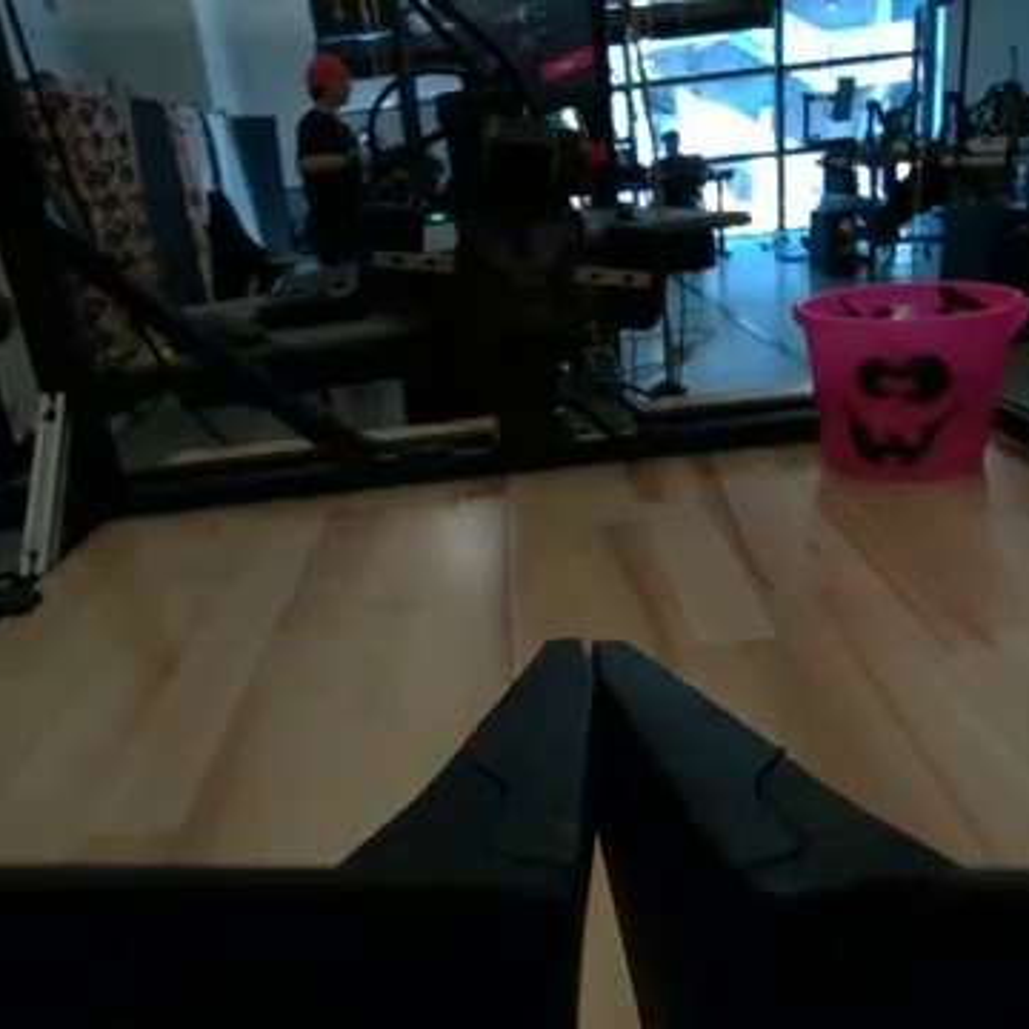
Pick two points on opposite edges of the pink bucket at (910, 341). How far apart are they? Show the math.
Actual size ~ 11.9 cm
Edges: (816, 381), (1001, 381)
Size in the image = 1001 - 816 = 185 px
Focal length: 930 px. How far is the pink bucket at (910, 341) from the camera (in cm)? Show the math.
Distance = focal length * actual size / size in the image = 930 * 11.9 / 185 = 59.8 cm
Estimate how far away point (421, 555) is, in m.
0.613
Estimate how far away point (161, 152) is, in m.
4.006
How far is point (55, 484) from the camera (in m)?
0.687
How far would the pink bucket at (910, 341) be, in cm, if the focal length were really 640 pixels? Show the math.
Distance = focal length * actual size / size in the image = 640 * 11.9 / 185 = 41.2 cm
